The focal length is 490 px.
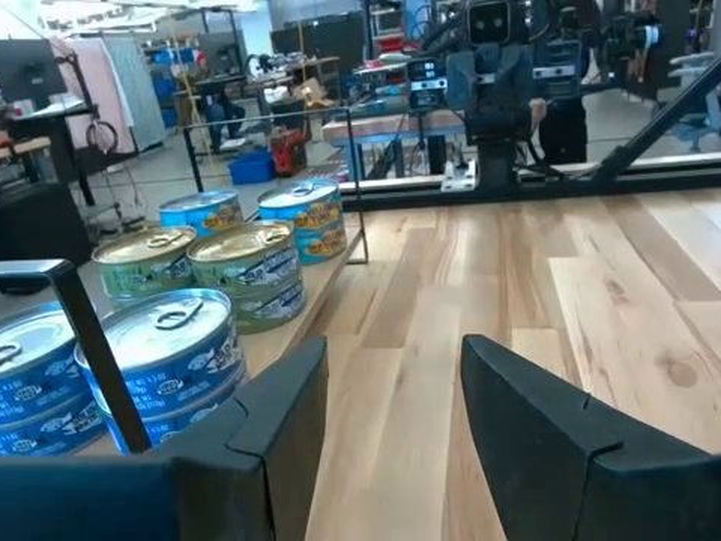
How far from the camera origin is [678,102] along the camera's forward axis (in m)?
0.64

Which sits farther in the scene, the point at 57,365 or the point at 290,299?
the point at 290,299

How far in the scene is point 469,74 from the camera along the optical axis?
1.642ft

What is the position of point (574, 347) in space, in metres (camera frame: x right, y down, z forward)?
(0.166, 0.060, 0.377)

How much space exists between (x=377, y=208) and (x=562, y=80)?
1.089 feet

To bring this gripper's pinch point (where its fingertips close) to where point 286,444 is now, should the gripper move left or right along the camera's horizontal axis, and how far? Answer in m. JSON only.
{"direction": "left", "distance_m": 0.019}

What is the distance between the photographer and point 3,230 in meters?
2.95

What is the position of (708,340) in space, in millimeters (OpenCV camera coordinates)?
(259, 52, 360)

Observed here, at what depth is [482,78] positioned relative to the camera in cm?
52.8

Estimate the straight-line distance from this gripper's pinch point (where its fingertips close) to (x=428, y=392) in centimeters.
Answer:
25.8

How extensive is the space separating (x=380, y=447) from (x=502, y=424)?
0.25m

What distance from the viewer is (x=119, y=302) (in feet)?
1.30

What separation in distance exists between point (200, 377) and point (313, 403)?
189 mm

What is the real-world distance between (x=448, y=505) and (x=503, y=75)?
410 millimetres

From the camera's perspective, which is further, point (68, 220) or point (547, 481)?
point (68, 220)

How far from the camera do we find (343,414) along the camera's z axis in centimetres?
34.8

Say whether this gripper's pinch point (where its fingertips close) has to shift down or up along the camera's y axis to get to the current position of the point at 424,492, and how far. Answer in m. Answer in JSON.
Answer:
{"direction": "down", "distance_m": 0.107}

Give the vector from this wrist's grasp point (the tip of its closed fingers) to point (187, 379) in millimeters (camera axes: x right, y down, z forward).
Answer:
(-98, 36, 139)

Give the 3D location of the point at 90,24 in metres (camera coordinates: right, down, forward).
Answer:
(-2.248, -2.047, 4.017)

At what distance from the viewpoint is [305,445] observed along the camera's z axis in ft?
0.26

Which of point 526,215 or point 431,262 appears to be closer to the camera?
point 431,262

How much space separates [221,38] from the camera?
4166 mm

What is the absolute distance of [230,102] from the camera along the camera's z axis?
434.3 centimetres

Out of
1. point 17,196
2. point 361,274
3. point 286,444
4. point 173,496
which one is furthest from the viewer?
point 17,196

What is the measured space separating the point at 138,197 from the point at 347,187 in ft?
13.55

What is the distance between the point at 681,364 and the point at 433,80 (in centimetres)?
38.1

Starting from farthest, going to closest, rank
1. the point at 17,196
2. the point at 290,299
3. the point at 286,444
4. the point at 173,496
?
the point at 17,196 → the point at 290,299 → the point at 286,444 → the point at 173,496
